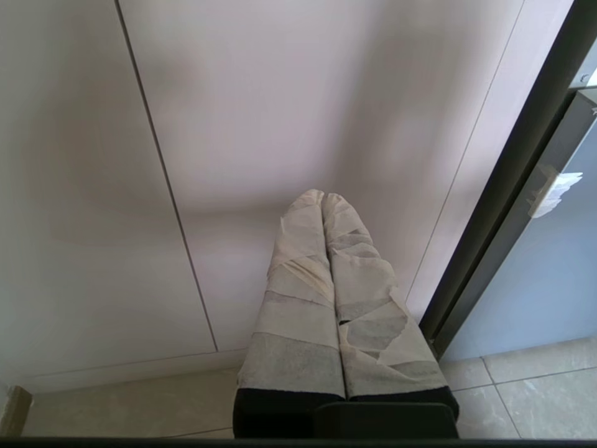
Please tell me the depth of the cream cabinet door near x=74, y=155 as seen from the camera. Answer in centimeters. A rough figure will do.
52
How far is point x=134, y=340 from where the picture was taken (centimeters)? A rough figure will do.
89
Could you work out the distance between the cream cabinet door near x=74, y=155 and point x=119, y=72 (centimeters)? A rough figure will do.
14
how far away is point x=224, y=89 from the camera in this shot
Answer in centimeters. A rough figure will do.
50
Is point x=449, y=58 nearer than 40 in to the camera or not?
Yes
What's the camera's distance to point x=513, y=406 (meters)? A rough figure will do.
1.05
